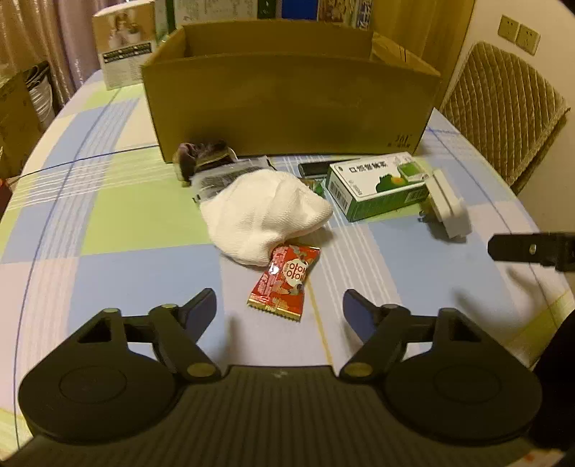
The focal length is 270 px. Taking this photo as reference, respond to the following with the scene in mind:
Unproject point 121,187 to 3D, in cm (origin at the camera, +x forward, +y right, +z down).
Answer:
(27.5, -18.8, -4.8)

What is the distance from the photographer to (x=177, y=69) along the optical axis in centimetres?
20.7

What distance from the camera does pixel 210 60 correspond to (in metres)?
0.21

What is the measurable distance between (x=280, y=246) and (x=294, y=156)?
0.476 ft

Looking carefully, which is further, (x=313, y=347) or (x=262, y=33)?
(x=262, y=33)

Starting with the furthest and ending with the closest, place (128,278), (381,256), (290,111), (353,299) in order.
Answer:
(290,111)
(381,256)
(128,278)
(353,299)

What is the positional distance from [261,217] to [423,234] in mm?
174

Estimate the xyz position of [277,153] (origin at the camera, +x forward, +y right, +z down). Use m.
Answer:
(0.315, -0.004, -0.090)

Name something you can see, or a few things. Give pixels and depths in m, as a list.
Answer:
- crumpled white sock (262, 216): 0.210 m
- worktop (126, 223): 0.243 m
- red snack packet (286, 282): 0.201 m
- big cardboard box (291, 104): 0.260 m

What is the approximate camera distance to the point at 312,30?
355 millimetres

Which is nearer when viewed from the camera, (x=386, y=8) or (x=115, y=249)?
(x=115, y=249)

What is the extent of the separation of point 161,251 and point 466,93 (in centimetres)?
103.2

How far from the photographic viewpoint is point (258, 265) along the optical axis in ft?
0.74

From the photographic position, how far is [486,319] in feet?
0.64

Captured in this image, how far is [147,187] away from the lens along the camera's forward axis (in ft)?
0.91

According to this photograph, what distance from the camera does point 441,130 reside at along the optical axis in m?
0.41

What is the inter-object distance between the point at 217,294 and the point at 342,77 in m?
0.24

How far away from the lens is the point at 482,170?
348 mm
